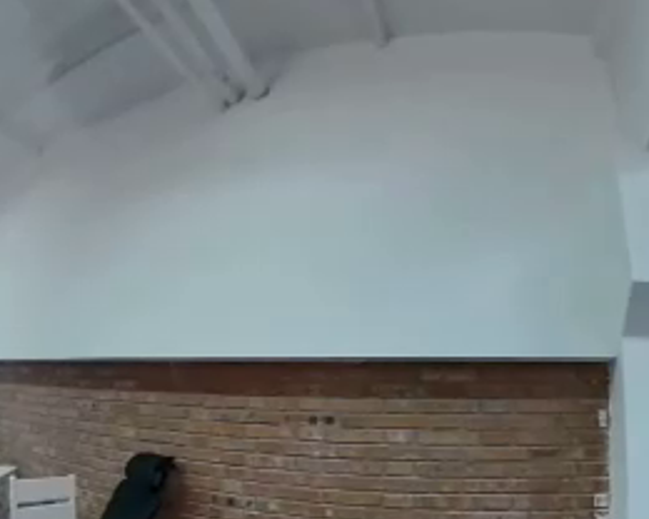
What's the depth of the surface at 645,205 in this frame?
around 88.6 cm
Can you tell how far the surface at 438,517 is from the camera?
around 108.3 cm
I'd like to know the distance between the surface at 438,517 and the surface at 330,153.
around 152.0 cm
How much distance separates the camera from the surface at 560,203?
around 120.5 cm
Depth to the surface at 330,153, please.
around 173.1 cm
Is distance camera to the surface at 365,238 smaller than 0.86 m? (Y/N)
N
